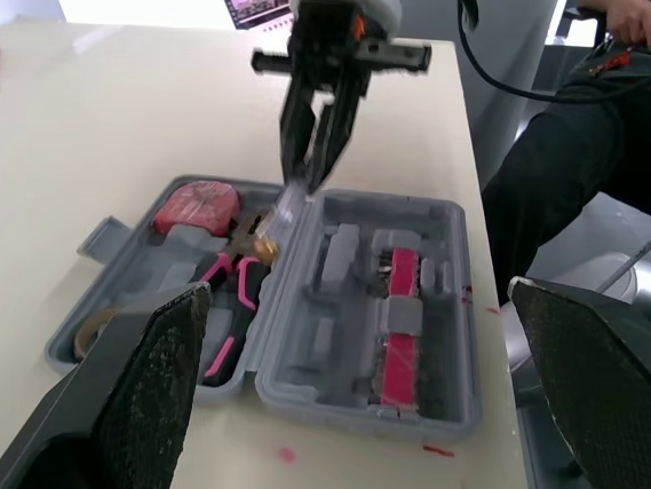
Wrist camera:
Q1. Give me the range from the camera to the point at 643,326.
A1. 7.0 centimetres

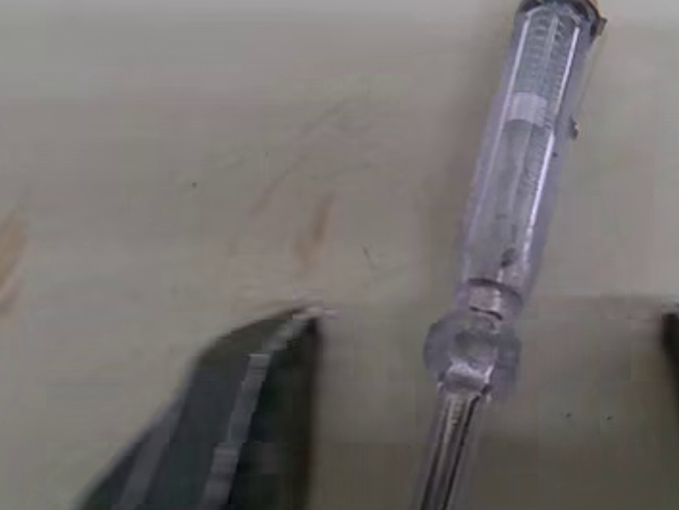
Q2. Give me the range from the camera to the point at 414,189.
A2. 11.3 centimetres

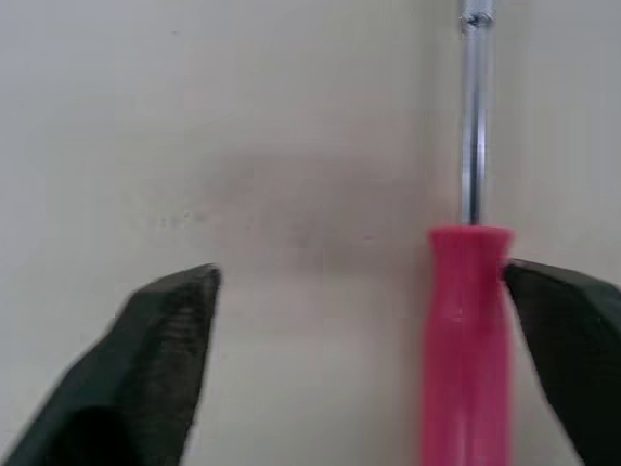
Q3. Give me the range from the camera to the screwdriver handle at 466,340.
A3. 10.0 centimetres

